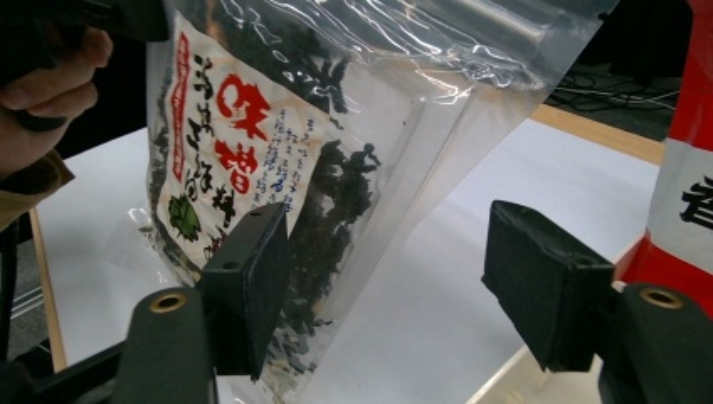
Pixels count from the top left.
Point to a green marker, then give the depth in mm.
No green marker visible
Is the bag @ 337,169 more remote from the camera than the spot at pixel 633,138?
Nope
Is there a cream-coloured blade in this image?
Nope
